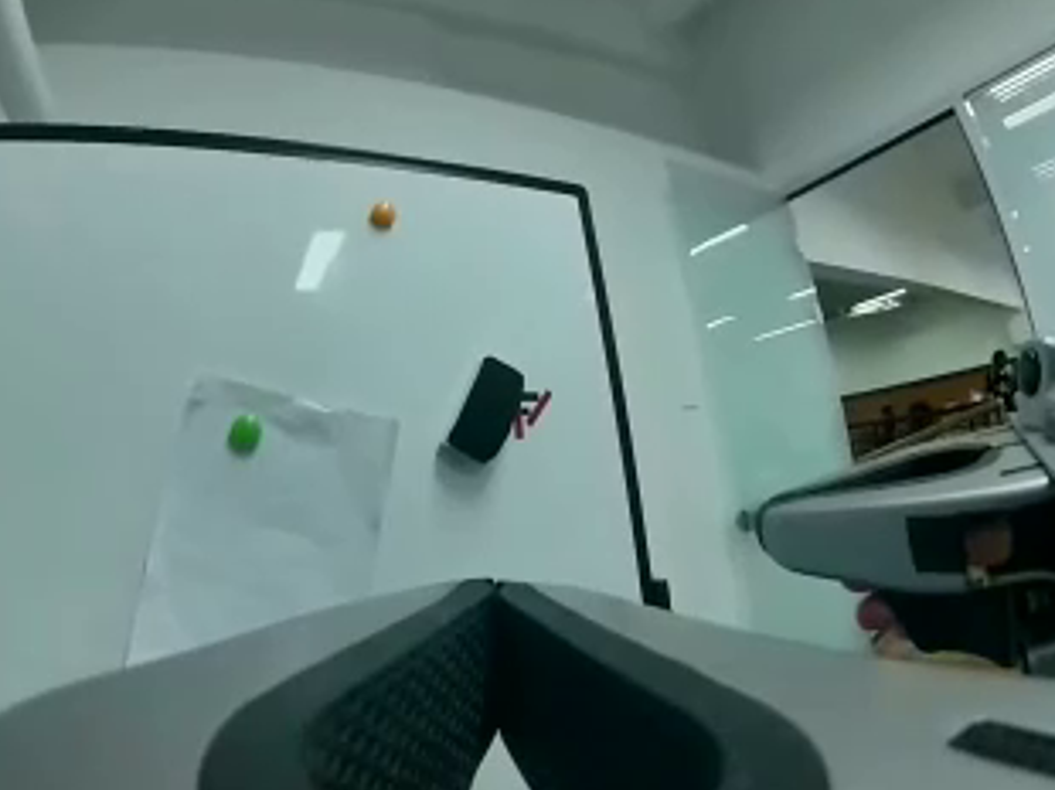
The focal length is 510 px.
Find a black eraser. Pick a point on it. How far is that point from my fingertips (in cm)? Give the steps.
Where the fingertips would meet: pixel (532, 573), depth ≈ 11.0 cm
Black eraser: pixel (491, 410), depth ≈ 55.8 cm
Ahead = object depth - fingertip depth = 55.8 - 11.0 = 44.8 cm
Right of the fingertips ≈ -1.4 cm
Down from the fingertips ≈ 2.7 cm
Straight-line distance = √(ahead² + right² + down²) = √(44.8² + (-1.4)² + 2.7²) = 44.9 cm
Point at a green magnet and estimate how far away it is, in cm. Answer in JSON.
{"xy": [246, 437], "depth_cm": 45.9}
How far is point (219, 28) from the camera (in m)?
1.371
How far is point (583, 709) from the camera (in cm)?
7.6
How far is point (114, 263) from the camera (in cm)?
43.6
